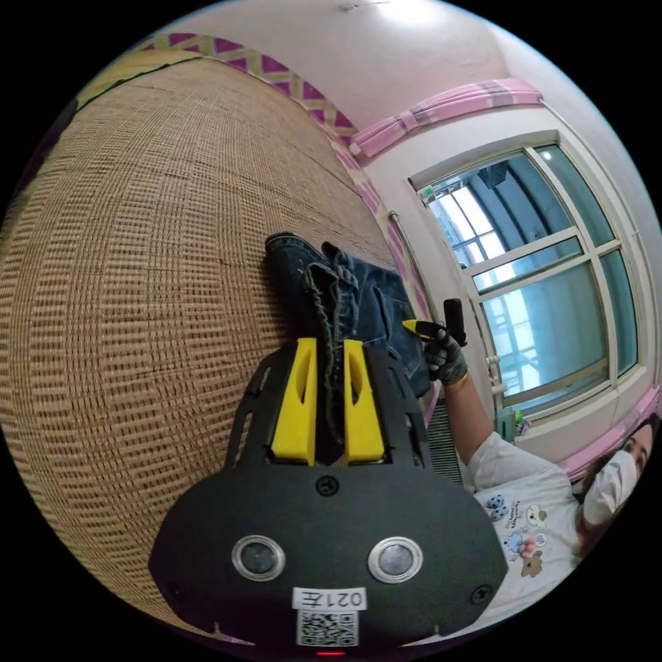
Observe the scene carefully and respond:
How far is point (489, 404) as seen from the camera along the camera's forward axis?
1014 millimetres

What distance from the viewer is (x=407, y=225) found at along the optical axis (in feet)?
3.86

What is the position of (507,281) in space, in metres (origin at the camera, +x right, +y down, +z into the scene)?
(1.169, -0.381, 0.982)

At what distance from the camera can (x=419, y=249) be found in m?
1.16

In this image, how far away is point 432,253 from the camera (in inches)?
44.19

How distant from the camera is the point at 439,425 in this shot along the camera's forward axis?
1078 millimetres

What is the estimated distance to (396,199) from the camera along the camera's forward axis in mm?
1184

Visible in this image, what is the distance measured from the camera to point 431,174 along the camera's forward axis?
1.05 meters

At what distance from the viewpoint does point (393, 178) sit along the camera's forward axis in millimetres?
1168

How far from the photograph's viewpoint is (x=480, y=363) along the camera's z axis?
3.423 ft
